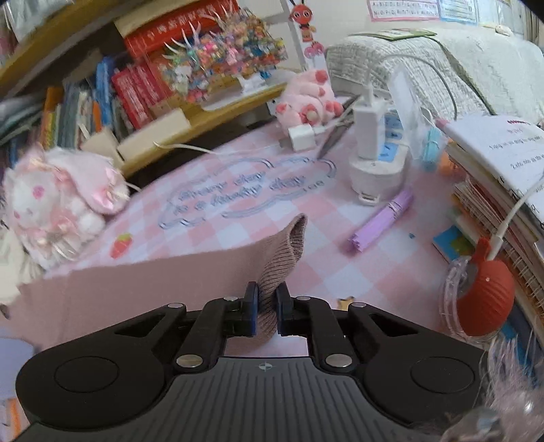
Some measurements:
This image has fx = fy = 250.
The distance from the camera to the surface at column 361, row 298 is 157 mm.
The distance from the camera to the pink sleeve near column 170, row 282 is 214 mm.
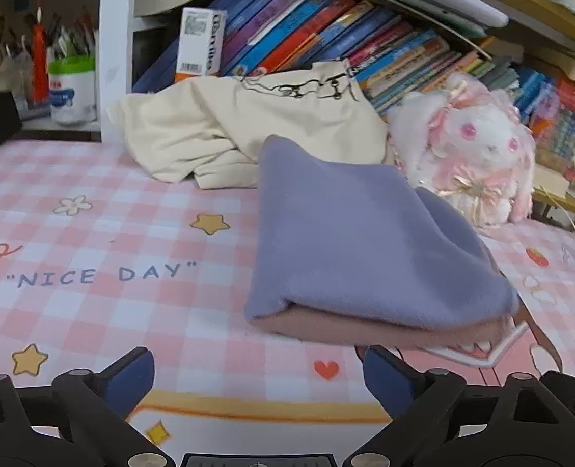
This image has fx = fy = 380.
The distance from the camera to the dusty-pink underside near column 378, row 328 is 240 mm.
The distance from the camera to the crumpled cream garment near column 249, row 128 is 423 mm.
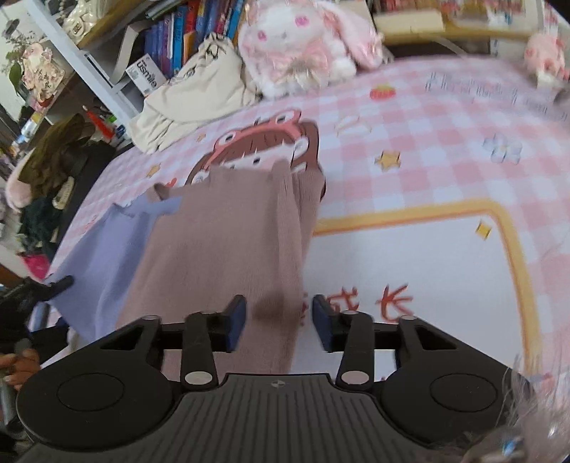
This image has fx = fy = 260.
The distance from the camera to the two-tone knit garment near column 214, row 242 is 225 mm.
The distance from the camera to the surface at column 122, row 177 is 523 mm.
